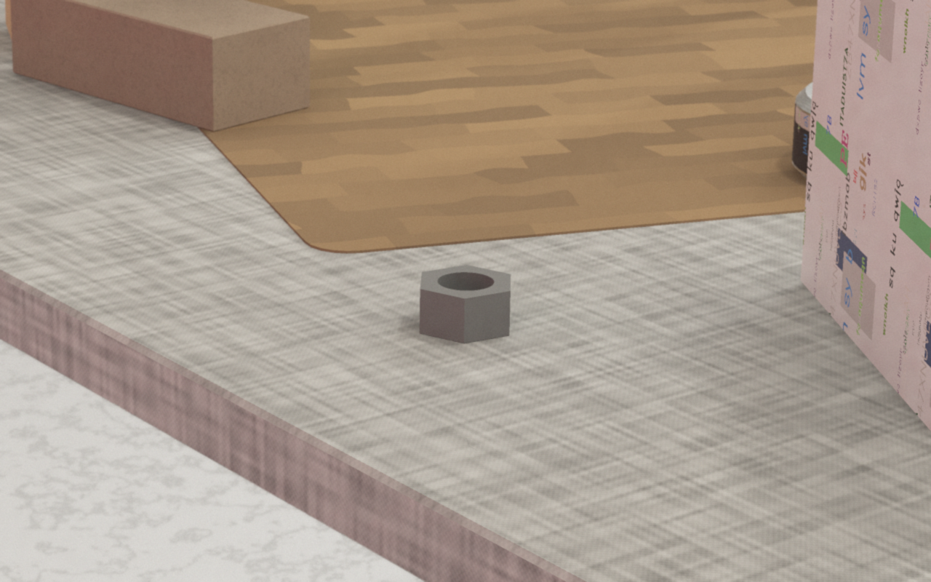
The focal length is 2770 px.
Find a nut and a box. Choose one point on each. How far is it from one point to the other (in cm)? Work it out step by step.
Nut: pixel (465, 304), depth: about 97.0 cm
Box: pixel (169, 56), depth: about 122.8 cm
Gap across the image: about 17.0 cm
Depth gap = 122.8 - 97.0 = 25.8 cm
Distance = sqrt(gap across the image^2 + depth gap^2) = sqrt(17.0^2 + 25.8^2) = 30.9 cm
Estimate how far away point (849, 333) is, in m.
0.987
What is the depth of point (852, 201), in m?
0.977
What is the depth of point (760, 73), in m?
1.334
